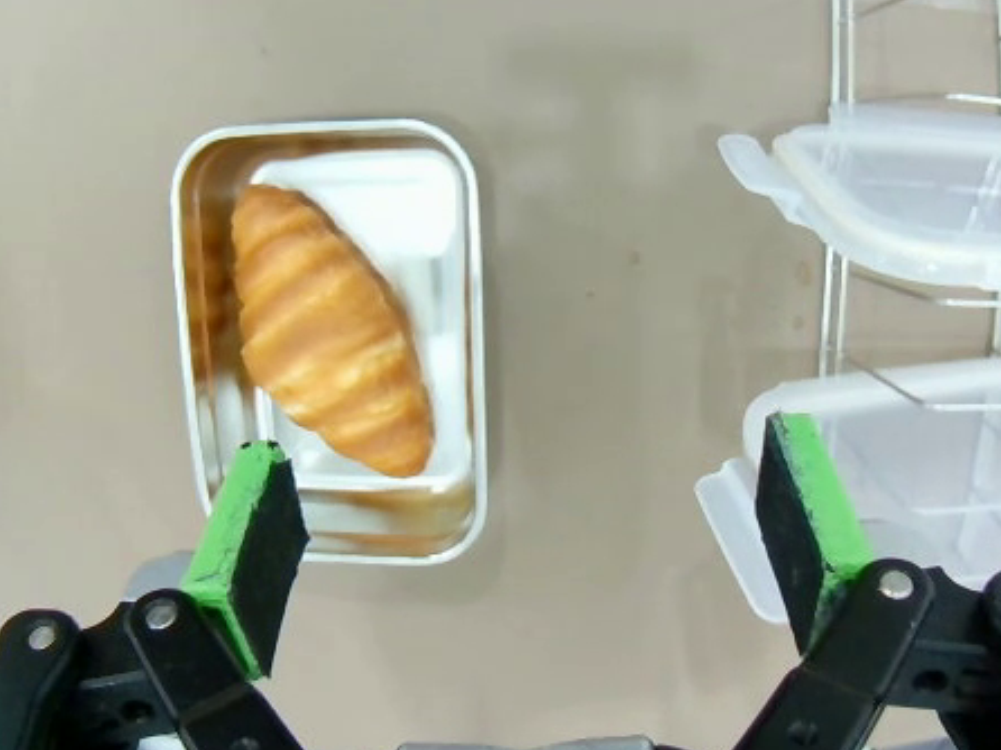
**Question:** From the camera's point of view, which is nearer: the lid seen at (930, 221) or the golden croissant roll seen at (326, 337)? Return JSON.
**Answer:** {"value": "lid"}

**Question:** Any idea how wide the golden croissant roll seen at (326, 337) is (cm)? Return JSON.
**Answer:** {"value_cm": 7.1}

**Question:** How long is the golden croissant roll seen at (326, 337), as best you can tell (cm)? Return JSON.
**Answer:** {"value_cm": 12.6}

**Question:** Between the golden croissant roll seen at (326, 337) and the lid seen at (930, 221), what's the distance (cm)? Return JSON.
**Answer:** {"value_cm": 23.2}

